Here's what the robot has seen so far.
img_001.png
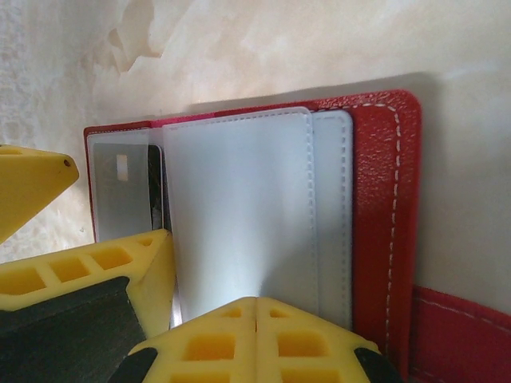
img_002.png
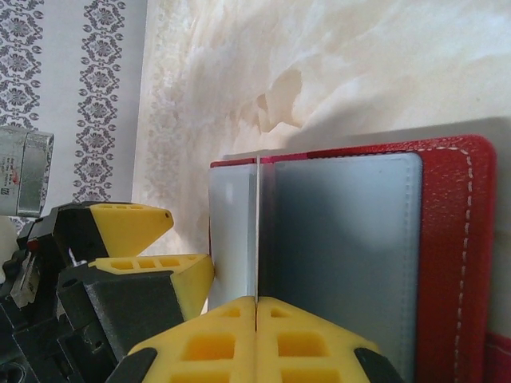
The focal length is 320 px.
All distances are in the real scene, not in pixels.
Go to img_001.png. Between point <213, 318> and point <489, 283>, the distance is 0.06 metres.
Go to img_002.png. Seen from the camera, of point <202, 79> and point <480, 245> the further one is point <202, 79>.
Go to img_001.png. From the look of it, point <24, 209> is 0.16 metres from the camera.
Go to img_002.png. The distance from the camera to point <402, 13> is 0.09 metres.
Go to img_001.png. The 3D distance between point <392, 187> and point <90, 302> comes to 0.07 metres.
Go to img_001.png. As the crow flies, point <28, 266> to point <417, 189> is 0.09 metres.
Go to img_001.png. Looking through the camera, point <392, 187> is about 0.07 metres away.
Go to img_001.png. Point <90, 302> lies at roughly 0.07 metres from the camera.
